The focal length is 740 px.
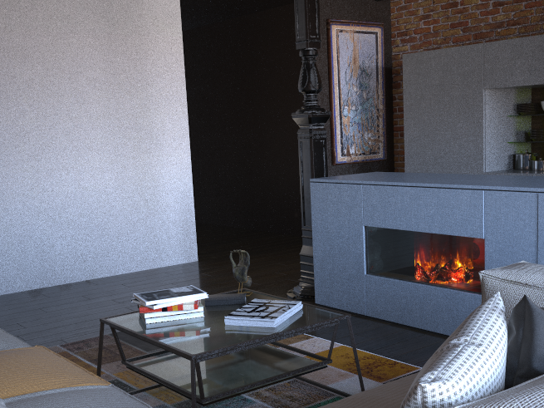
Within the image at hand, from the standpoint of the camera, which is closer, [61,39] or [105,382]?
[105,382]

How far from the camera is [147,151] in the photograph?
642 centimetres

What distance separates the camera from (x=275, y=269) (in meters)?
6.17

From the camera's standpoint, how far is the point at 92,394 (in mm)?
2268

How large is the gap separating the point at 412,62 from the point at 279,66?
1.57 meters

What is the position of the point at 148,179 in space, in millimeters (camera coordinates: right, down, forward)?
(-1069, -212, 6439)

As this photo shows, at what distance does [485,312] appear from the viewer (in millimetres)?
1681

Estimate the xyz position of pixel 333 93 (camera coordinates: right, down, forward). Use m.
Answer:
(0.63, -1.12, 7.59)

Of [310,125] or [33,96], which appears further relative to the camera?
[33,96]

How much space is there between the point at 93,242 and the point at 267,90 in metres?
2.91

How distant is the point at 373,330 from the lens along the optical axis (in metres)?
4.19

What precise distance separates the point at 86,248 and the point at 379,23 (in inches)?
155

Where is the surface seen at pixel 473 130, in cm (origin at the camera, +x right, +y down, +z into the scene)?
(178, -64, 650)

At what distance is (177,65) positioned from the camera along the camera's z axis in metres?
6.56

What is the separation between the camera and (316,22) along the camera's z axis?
499 cm

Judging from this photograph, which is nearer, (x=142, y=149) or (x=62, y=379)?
(x=62, y=379)

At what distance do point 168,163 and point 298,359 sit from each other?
3728 millimetres

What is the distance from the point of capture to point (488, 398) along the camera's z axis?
1.41 m

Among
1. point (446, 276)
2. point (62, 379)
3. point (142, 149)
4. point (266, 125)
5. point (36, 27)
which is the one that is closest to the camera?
point (62, 379)

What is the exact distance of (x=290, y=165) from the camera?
26.2 ft

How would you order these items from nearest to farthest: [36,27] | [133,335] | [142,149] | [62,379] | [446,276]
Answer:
[62,379]
[133,335]
[446,276]
[36,27]
[142,149]

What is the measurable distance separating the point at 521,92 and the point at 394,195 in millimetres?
3121

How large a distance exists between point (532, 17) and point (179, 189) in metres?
3.55
